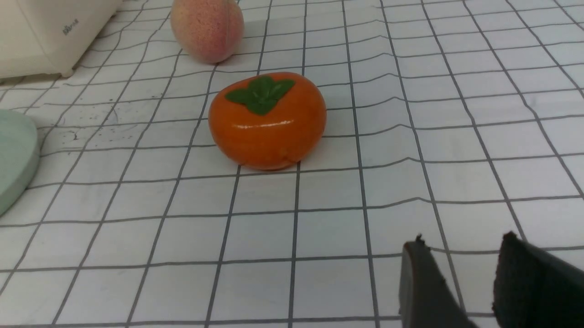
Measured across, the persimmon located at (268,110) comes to 8 centimetres.
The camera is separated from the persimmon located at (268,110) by 28 centimetres.
